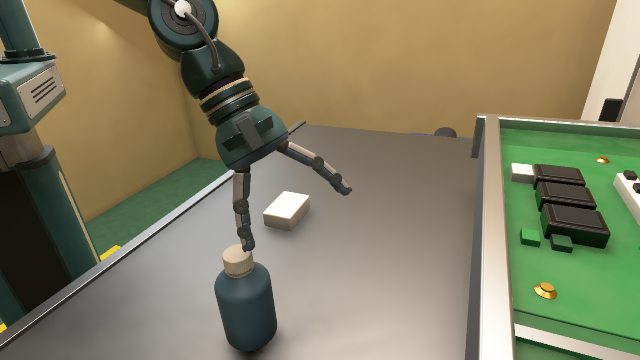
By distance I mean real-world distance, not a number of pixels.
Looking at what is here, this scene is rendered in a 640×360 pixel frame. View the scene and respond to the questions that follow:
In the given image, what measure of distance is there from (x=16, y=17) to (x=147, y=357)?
0.610 metres

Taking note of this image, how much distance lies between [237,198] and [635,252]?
1.335 ft

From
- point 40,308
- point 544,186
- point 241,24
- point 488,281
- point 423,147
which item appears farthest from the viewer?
point 241,24

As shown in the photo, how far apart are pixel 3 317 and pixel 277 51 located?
1905 mm

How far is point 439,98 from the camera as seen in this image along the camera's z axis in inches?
79.08

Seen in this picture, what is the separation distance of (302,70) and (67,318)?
1990 mm

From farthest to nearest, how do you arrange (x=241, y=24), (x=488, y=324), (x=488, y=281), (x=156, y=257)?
(x=241, y=24) > (x=156, y=257) > (x=488, y=281) > (x=488, y=324)

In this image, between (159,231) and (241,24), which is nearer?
(159,231)

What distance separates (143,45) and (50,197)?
1.952 m

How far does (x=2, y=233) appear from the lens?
74.7 cm

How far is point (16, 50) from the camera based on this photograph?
0.620 meters

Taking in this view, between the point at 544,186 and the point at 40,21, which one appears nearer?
the point at 544,186

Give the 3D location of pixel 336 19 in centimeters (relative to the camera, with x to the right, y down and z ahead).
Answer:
(9.6, -92.9, 203.5)

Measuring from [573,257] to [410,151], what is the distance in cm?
63.8

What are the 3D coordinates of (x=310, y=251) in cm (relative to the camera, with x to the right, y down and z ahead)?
(-1.6, 12.4, 60.9)

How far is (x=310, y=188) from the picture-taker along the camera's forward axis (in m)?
0.807

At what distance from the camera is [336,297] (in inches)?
20.23

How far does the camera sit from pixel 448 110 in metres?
2.019

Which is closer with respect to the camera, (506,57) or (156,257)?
(156,257)

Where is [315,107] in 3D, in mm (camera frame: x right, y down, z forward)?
(-30, -483, 2342)

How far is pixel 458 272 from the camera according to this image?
1.796ft

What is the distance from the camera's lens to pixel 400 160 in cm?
91.7

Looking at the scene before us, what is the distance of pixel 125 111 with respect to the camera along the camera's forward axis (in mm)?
2304
